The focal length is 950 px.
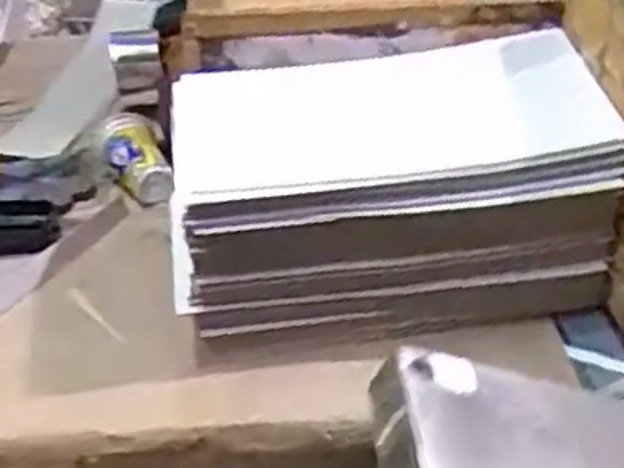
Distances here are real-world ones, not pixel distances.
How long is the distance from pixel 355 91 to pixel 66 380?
35.9 centimetres

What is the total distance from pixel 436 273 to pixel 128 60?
0.53 meters

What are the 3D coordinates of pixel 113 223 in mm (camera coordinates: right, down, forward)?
(-192, -11, 941)

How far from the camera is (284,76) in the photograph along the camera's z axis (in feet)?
2.90

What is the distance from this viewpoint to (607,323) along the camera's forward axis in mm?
829

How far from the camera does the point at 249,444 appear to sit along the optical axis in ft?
2.47

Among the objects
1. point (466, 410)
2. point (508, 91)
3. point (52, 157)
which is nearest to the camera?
point (466, 410)

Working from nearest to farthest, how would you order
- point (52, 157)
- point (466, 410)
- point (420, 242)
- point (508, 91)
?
point (466, 410) → point (420, 242) → point (508, 91) → point (52, 157)

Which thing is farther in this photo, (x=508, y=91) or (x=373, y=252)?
(x=508, y=91)

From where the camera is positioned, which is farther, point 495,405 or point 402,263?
point 402,263

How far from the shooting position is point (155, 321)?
2.674 ft

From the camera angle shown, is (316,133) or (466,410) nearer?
(466,410)

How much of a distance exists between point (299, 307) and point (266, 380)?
0.07 meters

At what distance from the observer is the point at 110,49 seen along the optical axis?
114.9 cm

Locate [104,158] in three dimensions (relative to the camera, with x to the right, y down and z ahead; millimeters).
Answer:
(-214, -78, 1001)

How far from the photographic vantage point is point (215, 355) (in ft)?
2.63

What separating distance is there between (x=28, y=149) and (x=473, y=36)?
1.657 ft

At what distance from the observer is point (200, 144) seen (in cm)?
88.5

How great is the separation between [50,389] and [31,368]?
2.9 cm

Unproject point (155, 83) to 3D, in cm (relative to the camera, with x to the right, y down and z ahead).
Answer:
(-18.2, -17.6, 111.8)

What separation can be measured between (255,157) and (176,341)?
0.20 m

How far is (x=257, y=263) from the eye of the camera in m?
0.77

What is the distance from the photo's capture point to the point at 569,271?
0.81m
